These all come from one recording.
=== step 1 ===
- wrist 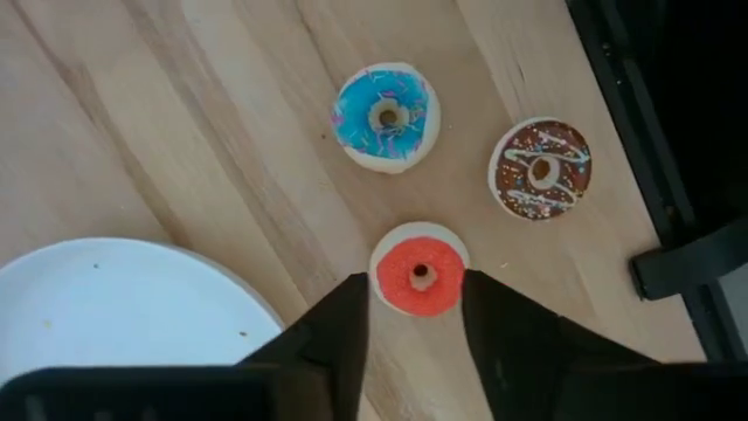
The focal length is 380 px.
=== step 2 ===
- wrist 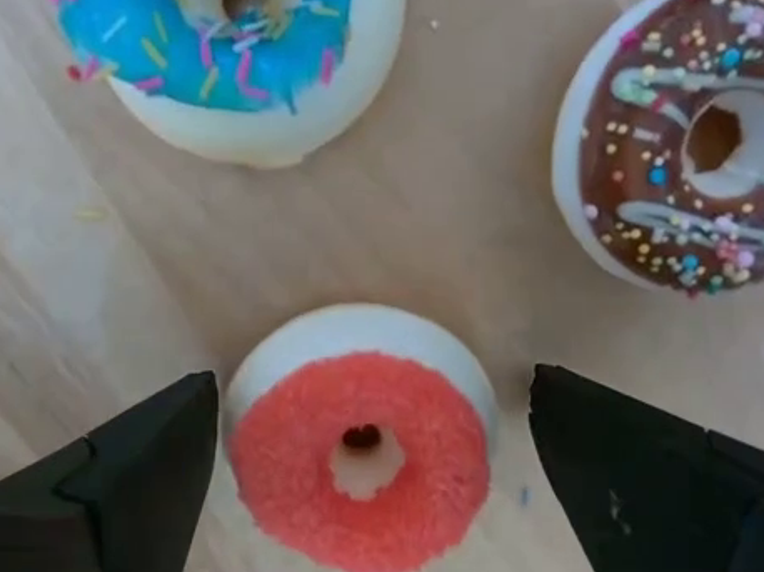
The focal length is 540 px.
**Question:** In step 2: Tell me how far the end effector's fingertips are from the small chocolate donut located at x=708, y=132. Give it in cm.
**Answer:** 7 cm.

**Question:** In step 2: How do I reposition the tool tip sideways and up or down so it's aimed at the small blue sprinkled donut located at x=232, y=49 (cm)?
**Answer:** Left 2 cm / up 6 cm.

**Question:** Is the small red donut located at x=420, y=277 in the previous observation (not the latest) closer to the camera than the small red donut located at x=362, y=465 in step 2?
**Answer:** No.

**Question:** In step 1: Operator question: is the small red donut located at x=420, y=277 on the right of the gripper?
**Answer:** Yes.

